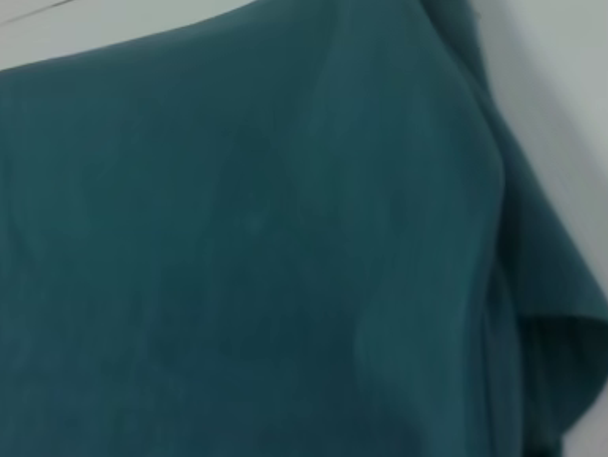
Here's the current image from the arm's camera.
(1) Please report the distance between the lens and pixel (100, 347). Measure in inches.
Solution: 11.9
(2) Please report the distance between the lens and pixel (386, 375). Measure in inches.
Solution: 10.0
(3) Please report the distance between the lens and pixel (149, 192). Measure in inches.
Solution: 12.9
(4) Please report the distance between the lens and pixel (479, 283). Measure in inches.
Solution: 9.8
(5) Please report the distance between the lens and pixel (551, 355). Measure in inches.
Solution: 9.5
